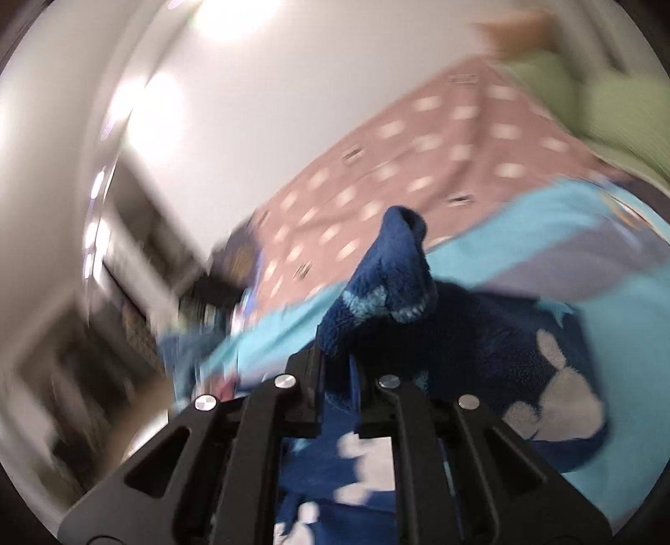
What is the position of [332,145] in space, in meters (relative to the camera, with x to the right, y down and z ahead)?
(-0.015, -0.627, 1.166)

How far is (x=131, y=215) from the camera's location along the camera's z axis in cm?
296.7

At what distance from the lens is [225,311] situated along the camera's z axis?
49.79 inches

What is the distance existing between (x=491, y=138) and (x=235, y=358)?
122.8 centimetres

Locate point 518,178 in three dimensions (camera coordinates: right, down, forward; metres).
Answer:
(0.535, -0.269, 0.570)

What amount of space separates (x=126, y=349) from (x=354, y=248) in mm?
4699

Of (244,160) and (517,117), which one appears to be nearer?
(517,117)

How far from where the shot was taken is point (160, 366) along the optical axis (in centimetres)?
358.1

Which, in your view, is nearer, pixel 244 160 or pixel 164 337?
pixel 164 337

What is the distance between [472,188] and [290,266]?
0.77 m

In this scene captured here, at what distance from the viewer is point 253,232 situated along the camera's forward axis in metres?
1.41

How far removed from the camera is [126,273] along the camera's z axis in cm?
279.0

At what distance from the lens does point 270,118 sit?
1189 millimetres

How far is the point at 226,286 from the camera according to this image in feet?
4.44

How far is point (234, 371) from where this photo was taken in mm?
801

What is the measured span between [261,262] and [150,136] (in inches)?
60.45

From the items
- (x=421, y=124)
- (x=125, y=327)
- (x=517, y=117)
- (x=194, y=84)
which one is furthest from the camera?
(x=125, y=327)

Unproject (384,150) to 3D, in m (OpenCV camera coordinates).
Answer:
(0.205, -0.497, 0.960)

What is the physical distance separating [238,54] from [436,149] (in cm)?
125.2

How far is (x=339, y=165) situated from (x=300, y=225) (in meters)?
0.33

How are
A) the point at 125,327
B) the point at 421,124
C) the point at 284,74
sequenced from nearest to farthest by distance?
the point at 421,124, the point at 284,74, the point at 125,327

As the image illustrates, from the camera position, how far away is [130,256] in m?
2.57

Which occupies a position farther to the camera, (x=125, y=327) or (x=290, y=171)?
(x=125, y=327)
